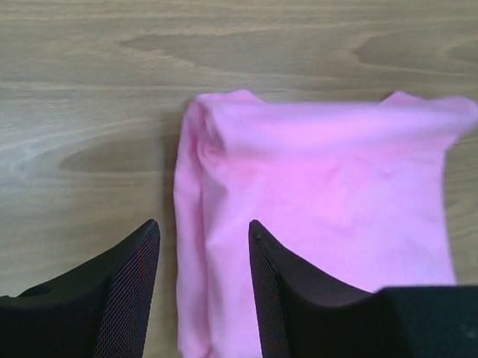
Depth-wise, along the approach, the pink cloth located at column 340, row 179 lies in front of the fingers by 9cm.
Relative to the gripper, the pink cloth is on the right.
